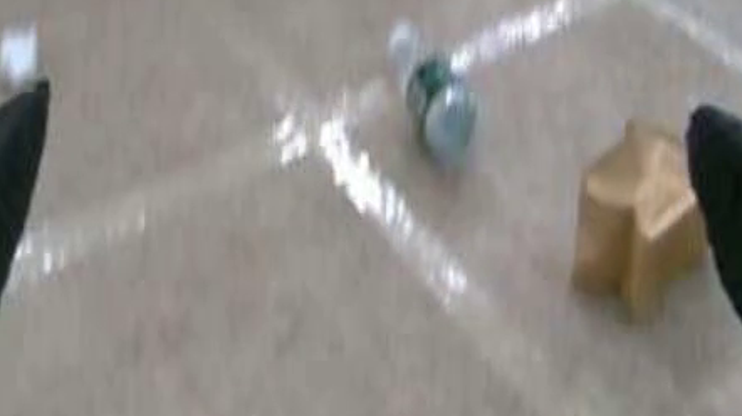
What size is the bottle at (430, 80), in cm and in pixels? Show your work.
Actual size ~ 16.9 cm
Edge pixels: (404, 22), (465, 158)
Size in pixels = sqrt((465 - 404)**2 + (158 - 22)**2) = 149 px
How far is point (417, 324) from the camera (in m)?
0.704
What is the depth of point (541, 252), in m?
0.771
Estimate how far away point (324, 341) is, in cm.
68.6
